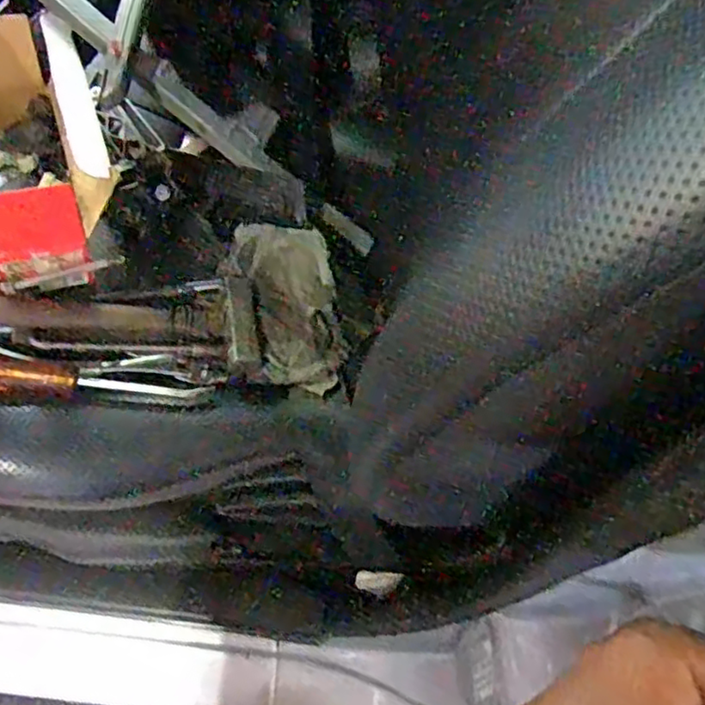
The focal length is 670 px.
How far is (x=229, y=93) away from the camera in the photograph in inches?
22.26

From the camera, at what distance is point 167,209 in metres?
0.566

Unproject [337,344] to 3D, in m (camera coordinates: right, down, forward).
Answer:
(-0.014, -0.008, 0.556)

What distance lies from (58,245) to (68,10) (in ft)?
0.616

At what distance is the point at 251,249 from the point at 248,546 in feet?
0.835

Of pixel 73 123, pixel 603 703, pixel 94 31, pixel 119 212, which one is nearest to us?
pixel 603 703

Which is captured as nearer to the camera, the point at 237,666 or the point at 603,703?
the point at 603,703

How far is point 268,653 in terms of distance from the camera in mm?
598

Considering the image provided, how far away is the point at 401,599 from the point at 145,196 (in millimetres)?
390

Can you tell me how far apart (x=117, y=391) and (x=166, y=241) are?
146 millimetres

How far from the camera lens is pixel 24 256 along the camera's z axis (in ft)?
1.599

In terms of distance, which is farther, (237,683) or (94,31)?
(237,683)

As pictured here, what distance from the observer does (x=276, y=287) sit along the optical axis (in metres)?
0.558

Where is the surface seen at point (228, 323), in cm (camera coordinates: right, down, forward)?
(-10.2, -2.4, 53.6)

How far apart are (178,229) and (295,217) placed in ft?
0.347

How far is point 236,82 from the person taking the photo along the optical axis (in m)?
0.566

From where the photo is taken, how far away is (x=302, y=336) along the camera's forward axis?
549mm

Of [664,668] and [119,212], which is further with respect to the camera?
[119,212]

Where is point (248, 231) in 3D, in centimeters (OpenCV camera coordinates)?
(-9.1, -10.6, 56.9)

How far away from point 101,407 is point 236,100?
29.0 cm

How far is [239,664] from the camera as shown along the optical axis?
1.982 feet

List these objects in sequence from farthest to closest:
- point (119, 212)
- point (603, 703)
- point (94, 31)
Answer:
1. point (119, 212)
2. point (94, 31)
3. point (603, 703)

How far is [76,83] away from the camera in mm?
471
